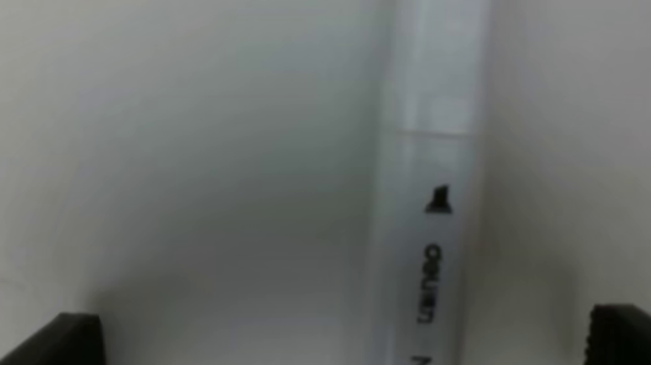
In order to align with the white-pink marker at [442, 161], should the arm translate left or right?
right
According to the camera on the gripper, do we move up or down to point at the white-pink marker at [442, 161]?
up
